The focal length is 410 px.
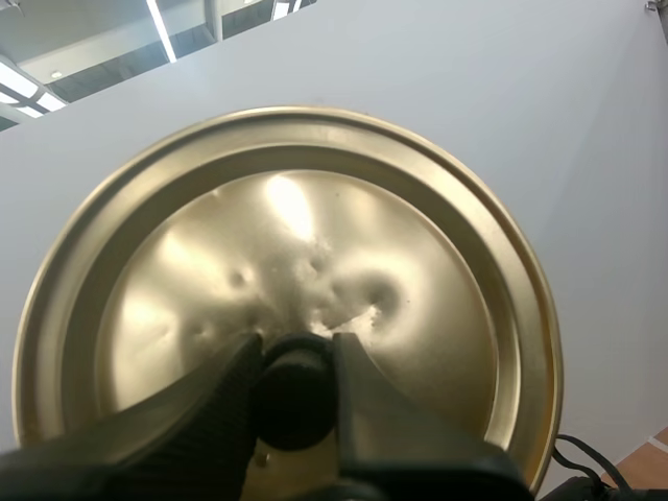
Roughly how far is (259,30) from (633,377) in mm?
726

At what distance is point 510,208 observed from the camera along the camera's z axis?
544 millimetres

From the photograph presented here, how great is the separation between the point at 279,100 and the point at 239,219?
0.347 meters

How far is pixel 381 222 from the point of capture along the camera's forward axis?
0.460 ft

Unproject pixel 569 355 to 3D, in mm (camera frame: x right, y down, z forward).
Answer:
(337, 157, 595)

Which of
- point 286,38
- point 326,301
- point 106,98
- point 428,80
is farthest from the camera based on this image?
point 428,80

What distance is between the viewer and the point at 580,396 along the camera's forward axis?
608 mm

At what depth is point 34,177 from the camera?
0.396m

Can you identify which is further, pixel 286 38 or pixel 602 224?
pixel 602 224

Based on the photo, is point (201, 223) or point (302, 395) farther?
point (201, 223)

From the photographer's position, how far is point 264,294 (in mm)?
140

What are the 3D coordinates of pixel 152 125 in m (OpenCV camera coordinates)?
(-0.195, -0.128, 0.416)

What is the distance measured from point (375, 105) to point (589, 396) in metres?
0.535

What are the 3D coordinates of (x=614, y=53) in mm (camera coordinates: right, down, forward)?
(380, -273, 559)

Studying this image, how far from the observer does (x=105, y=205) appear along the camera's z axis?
132 mm

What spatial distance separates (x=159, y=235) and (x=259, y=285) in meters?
0.039

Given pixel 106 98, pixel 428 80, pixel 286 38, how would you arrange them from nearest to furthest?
pixel 106 98, pixel 286 38, pixel 428 80

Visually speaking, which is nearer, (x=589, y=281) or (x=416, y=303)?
(x=416, y=303)

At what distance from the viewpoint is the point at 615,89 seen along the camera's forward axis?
566 mm

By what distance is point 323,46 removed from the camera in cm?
45.3

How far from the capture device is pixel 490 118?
0.520m

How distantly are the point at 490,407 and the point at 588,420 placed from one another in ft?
2.021

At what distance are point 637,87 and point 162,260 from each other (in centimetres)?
69.2
